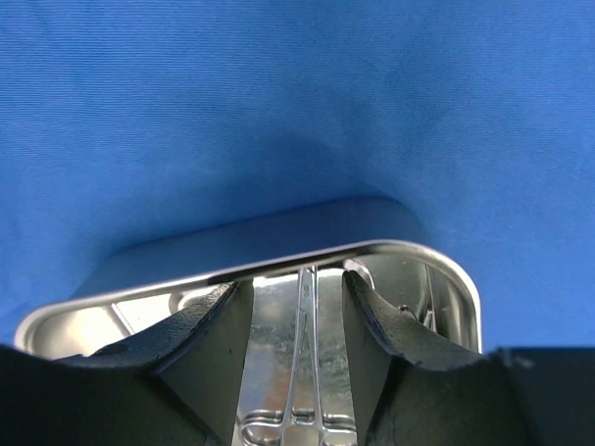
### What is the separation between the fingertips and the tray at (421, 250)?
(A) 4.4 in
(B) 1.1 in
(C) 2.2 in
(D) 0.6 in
C

